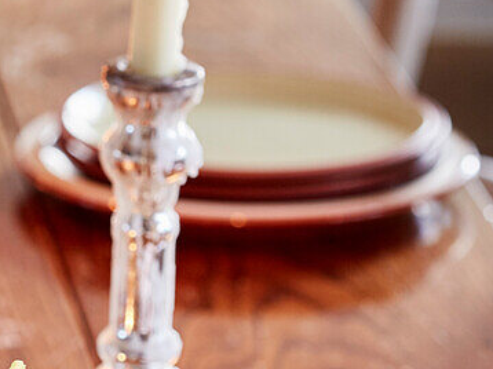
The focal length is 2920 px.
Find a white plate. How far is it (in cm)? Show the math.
Position in the image: (243, 214)
Opposite edges: (19, 168), (456, 190)
Apparent size = sqrt((456 - 19)^2 + (190 - 168)^2) = 438 px
Real size ≈ 25.5 cm
Distance = focal length * real size / apparent size = 2920 * 25.5 / 438 = 170.0 cm
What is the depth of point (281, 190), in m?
1.700
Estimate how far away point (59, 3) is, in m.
2.113
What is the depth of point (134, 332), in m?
1.271
